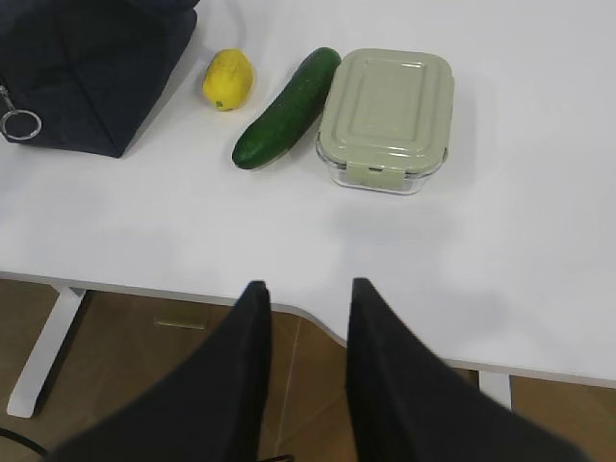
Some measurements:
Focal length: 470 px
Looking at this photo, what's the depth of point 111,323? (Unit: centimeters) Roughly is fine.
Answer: 119 centimeters
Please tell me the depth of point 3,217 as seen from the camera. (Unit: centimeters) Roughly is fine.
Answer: 43 centimeters
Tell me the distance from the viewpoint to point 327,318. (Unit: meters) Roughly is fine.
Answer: 0.35 meters
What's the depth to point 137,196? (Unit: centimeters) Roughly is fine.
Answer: 43 centimeters
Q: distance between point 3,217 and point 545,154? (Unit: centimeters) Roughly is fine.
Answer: 49 centimeters
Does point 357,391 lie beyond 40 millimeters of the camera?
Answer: yes
